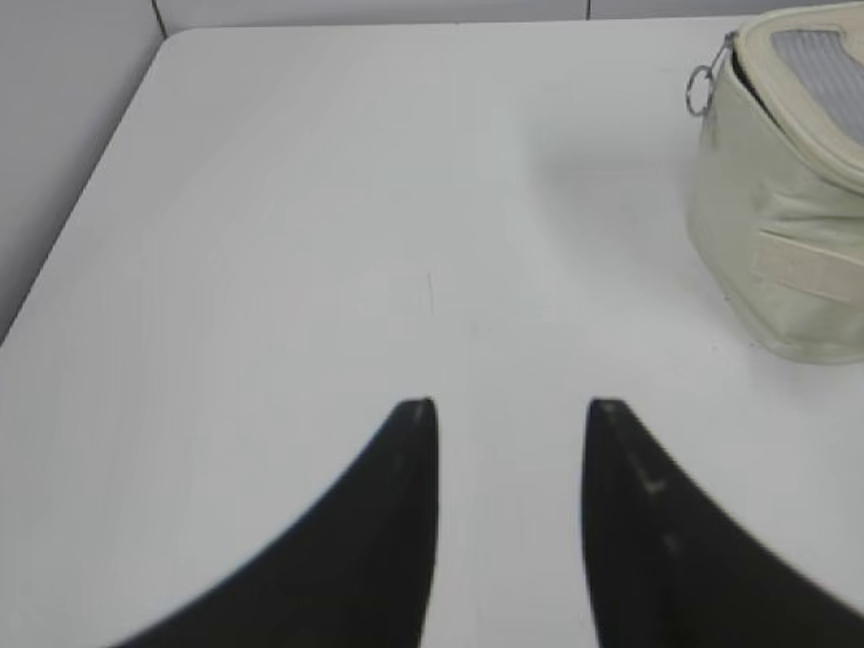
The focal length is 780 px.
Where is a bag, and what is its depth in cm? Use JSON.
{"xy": [848, 199], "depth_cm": 37.5}
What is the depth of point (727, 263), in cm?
46.7
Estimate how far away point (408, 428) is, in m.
0.105
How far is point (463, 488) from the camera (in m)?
0.392
